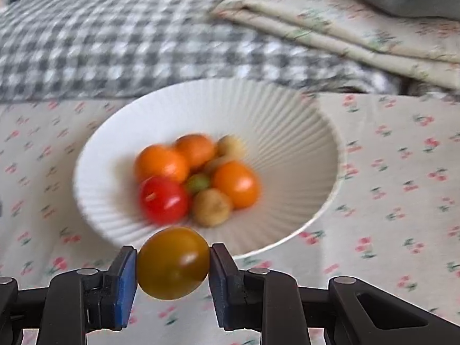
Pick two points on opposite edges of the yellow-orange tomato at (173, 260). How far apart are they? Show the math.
Physical size ≈ 2.6 cm
Endpoints: (173, 226), (173, 299)
Size in the image = 299 − 226 = 73 px
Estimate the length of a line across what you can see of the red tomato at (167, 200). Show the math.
Physical size ≈ 3.7 cm
Endpoints: (139, 200), (190, 200)
Size in the image = 190 − 139 = 51 px
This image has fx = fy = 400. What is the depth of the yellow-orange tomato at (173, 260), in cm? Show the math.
Distance from the camera = focal length × physical size / size in the image = 400 × 2.6 / 73 = 14.2 cm
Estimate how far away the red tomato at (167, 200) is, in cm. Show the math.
Distance from the camera = focal length × physical size / size in the image = 400 × 3.7 / 51 = 29.0 cm
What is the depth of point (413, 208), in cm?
27.7
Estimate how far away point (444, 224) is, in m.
0.255
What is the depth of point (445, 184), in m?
0.280
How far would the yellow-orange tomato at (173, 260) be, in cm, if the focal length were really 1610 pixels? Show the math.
Distance from the camera = focal length × physical size / size in the image = 1610 × 2.6 / 73 = 57.3 cm
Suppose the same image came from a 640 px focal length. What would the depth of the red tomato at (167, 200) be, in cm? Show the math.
Distance from the camera = focal length × physical size / size in the image = 640 × 3.7 / 51 = 46.4 cm
